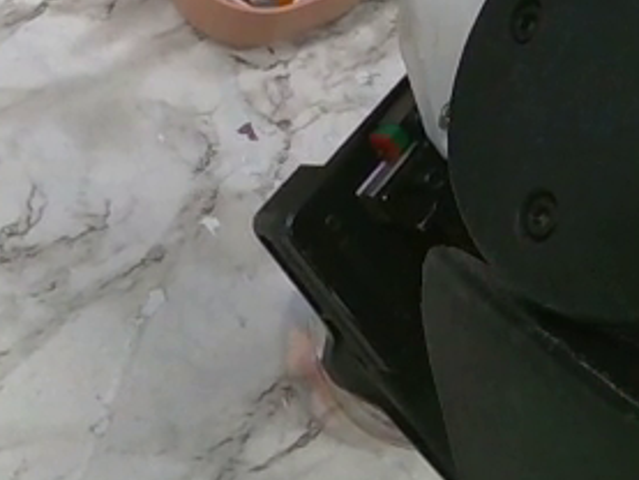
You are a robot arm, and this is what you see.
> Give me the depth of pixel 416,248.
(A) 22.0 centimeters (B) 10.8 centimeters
A
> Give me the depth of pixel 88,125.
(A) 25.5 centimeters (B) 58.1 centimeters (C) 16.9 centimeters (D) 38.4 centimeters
D
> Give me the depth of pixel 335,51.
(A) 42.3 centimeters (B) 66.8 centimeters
A
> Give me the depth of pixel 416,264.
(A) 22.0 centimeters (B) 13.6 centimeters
A
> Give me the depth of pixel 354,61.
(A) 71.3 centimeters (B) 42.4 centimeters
B
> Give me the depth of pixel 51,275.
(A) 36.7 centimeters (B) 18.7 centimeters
A
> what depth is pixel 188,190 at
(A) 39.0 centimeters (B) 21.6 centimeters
A
